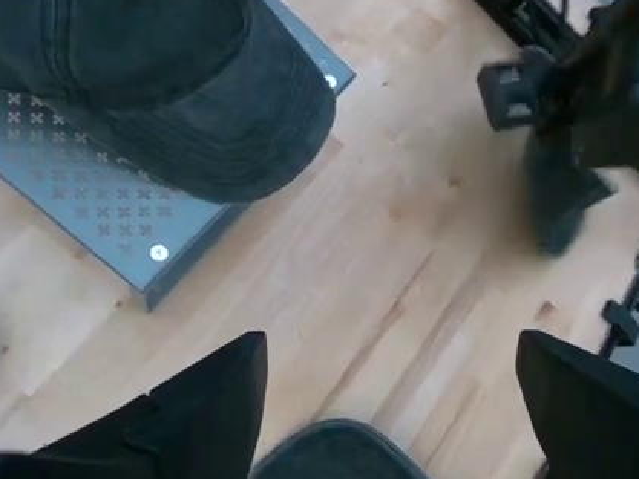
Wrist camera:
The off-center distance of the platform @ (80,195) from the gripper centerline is 16.4 centimetres to the left.
